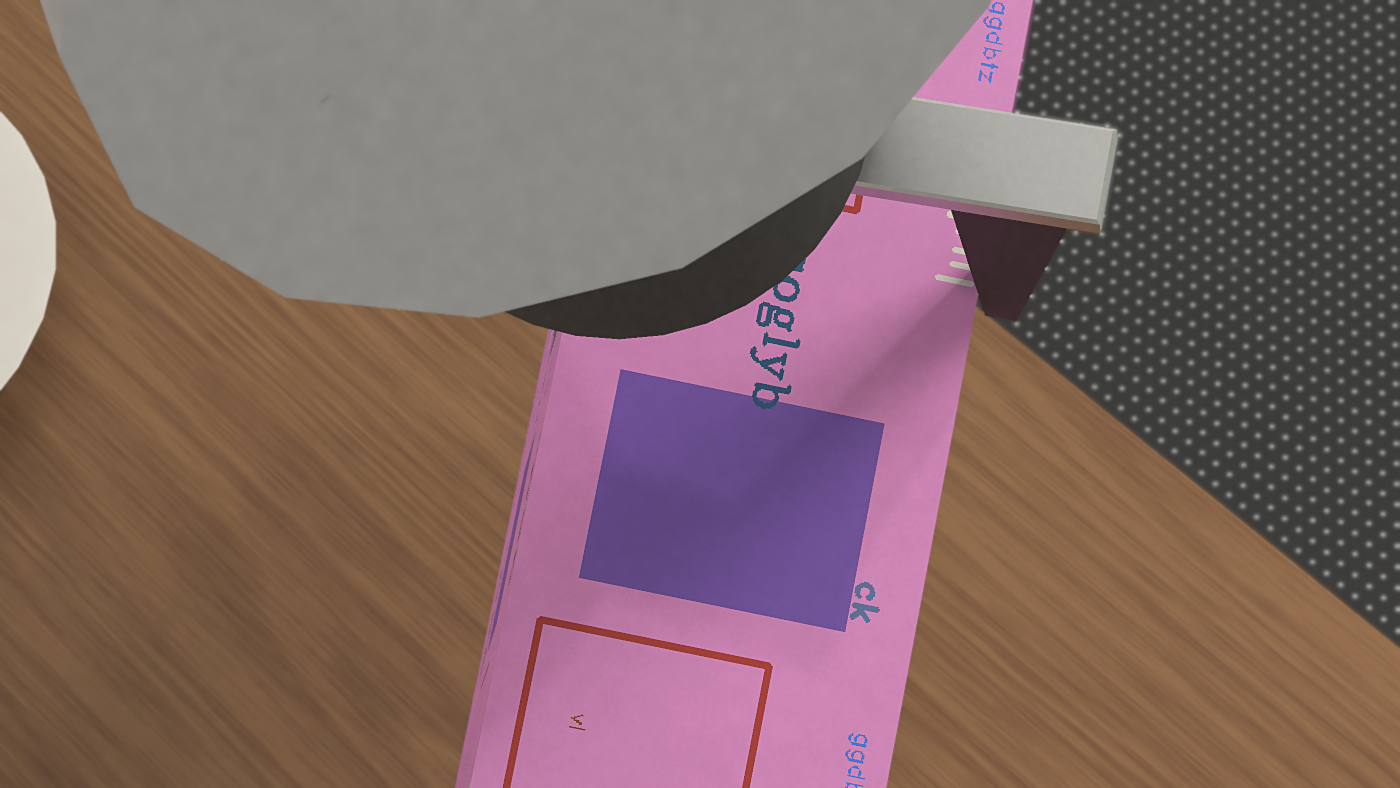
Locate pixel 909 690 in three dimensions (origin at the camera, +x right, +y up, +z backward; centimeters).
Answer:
(4.3, -6.1, -100.0)

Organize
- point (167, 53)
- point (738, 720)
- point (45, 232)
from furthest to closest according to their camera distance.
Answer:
point (45, 232), point (738, 720), point (167, 53)

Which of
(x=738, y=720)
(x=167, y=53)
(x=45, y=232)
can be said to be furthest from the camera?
(x=45, y=232)

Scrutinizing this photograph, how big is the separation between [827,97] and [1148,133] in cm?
185.2

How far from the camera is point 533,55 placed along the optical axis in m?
0.466

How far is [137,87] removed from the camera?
453 mm

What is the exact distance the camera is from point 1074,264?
2.261m

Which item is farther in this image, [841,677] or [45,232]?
[45,232]

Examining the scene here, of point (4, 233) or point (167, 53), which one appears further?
point (4, 233)

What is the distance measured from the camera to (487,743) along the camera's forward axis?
70.6cm

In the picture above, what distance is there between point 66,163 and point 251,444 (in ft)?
0.328

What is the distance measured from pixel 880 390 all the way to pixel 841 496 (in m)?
0.017

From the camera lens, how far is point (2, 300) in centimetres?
106.3

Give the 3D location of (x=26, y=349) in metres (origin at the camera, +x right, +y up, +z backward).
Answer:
(-0.145, 0.010, -1.051)

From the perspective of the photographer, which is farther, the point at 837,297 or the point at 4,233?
the point at 4,233

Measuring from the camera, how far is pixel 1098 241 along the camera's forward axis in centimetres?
227.2

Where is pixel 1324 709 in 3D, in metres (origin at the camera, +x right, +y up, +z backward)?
(0.127, -0.064, -0.995)

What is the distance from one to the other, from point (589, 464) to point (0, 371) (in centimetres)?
35.8

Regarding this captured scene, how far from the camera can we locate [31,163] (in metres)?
1.091

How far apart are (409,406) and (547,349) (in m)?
0.217

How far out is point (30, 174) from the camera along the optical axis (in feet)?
3.571

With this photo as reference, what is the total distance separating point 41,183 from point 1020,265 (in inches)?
17.21

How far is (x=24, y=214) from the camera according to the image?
108.1 cm
